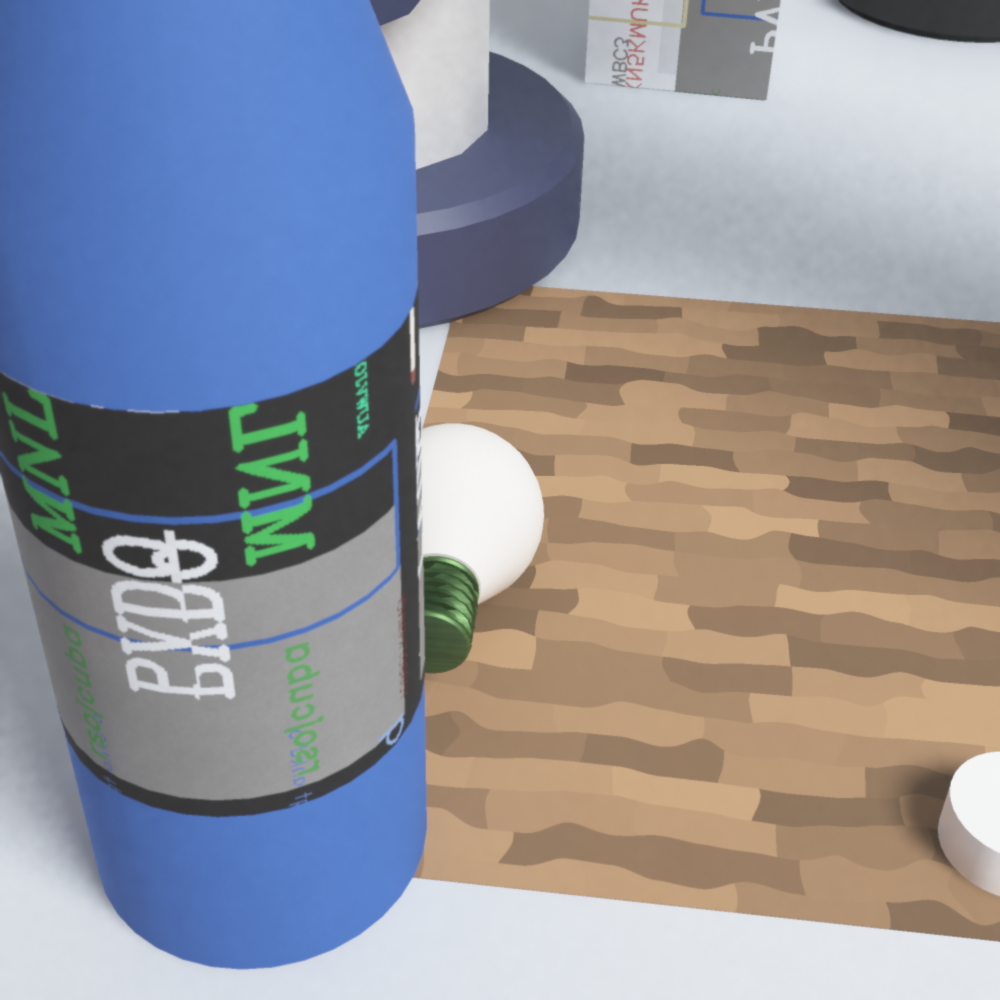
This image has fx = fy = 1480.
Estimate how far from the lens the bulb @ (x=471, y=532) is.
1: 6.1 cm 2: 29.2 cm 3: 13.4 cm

2

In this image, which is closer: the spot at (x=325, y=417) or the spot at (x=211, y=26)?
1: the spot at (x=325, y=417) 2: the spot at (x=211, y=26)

2

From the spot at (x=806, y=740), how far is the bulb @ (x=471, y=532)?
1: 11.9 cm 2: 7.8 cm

2

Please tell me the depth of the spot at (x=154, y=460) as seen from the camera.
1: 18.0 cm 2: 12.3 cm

1

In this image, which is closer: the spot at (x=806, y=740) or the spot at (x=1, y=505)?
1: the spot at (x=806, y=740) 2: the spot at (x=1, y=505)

1

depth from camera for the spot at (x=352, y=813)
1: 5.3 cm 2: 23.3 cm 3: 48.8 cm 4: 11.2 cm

2

